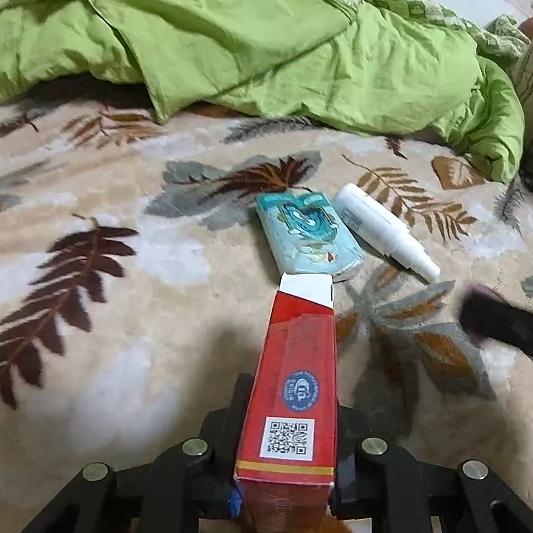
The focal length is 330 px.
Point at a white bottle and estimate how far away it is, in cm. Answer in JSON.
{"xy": [386, 232], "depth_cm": 23.3}
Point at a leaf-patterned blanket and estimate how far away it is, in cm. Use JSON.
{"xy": [71, 208], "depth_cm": 20.4}
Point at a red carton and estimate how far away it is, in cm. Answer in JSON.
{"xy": [292, 397], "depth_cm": 8.5}
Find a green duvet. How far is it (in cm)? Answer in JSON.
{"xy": [232, 30], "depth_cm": 30.2}
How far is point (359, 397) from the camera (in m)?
0.165
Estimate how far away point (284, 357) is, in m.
0.097
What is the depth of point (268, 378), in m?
0.090
